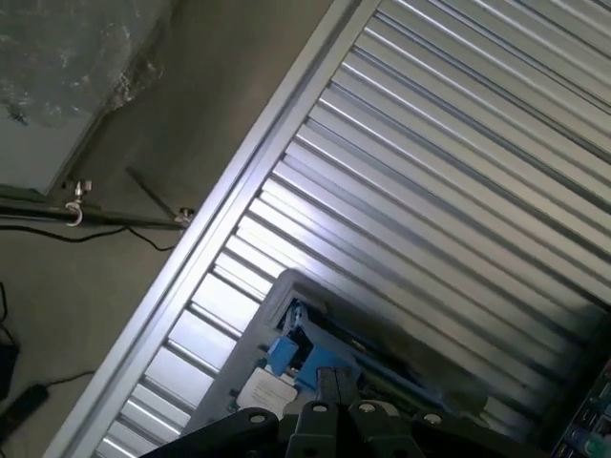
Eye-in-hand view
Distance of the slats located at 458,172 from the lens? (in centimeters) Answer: 34 cm
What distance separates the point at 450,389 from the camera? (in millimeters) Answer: 330 mm
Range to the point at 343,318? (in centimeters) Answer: 33 cm
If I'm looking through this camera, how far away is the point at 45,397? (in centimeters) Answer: 114 cm
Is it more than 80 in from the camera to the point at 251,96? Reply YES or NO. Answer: NO
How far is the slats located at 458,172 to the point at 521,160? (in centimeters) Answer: 6 cm
